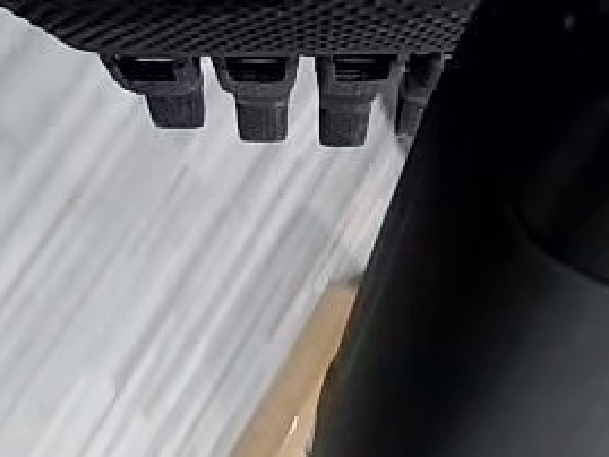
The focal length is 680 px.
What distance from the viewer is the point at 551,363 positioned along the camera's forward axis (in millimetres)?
61

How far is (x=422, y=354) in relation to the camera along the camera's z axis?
0.225ft

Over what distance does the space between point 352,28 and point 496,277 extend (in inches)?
1.86

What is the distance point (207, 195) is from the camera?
3.432 ft

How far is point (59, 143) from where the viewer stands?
0.80 m

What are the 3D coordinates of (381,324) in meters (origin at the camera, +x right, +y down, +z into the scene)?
(0.008, 0.010, 0.074)

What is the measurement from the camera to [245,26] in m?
0.09

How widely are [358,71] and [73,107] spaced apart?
71.5 centimetres

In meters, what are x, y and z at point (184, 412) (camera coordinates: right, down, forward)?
(-0.206, 0.315, 1.200)

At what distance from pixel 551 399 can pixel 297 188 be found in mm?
1198

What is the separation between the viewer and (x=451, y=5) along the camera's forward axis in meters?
0.09

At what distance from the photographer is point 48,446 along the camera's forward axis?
956 millimetres

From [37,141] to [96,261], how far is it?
199 millimetres

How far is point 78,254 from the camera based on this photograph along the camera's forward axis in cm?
87.6

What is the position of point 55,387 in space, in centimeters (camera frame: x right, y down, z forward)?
(-33.0, 21.0, 92.7)

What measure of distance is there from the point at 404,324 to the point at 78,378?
0.96m

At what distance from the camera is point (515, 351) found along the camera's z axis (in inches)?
2.45

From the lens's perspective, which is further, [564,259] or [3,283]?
[3,283]

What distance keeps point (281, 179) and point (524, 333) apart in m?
1.14
